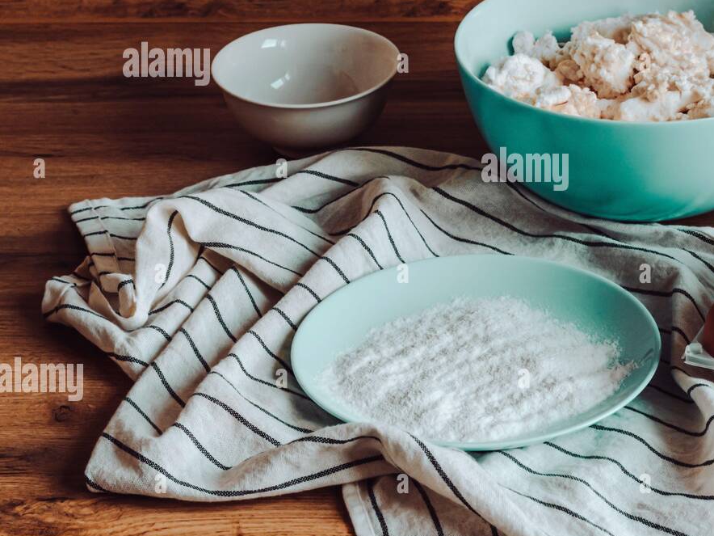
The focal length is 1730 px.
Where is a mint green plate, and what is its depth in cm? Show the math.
Position in the image: (481, 279)
Opposite edges: (301, 323), (657, 330)
Span in the image = √((657 - 301)² + (330 - 323)²) = 356 px
Real span ≈ 18.6 cm
Depth = focal length × real span / span in the image = 1730 × 18.6 / 356 = 90.4 cm
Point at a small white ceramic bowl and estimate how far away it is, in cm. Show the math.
Position in the image: (305, 83)
Opposite edges: (220, 88), (392, 78)
Span in the image = √((392 - 220)² + (88 - 78)²) = 172 px
Real span ≈ 11.0 cm
Depth = focal length × real span / span in the image = 1730 × 11.0 / 172 = 110.6 cm
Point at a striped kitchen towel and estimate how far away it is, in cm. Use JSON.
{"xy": [402, 488], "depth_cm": 79.5}
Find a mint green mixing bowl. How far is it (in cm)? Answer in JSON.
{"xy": [639, 148], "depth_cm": 92.3}
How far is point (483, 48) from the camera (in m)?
1.036
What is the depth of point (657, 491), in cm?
79.9
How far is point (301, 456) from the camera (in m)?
0.797
